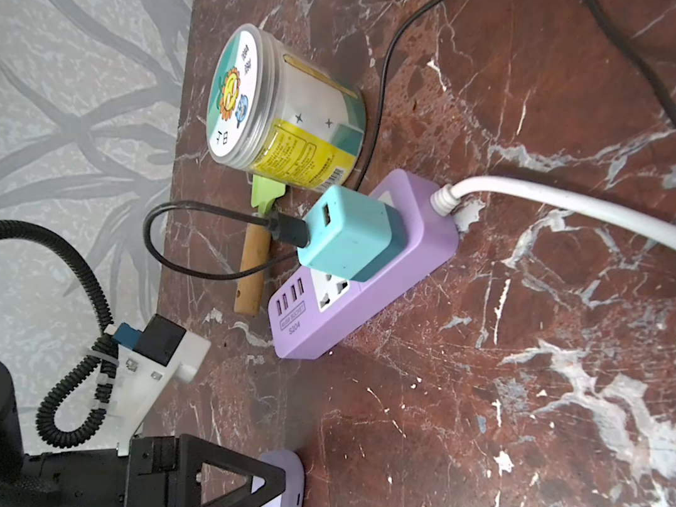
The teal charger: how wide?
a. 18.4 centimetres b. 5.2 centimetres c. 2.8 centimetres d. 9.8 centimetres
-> b. 5.2 centimetres
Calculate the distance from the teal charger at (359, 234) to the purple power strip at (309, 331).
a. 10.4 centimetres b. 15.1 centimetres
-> a. 10.4 centimetres
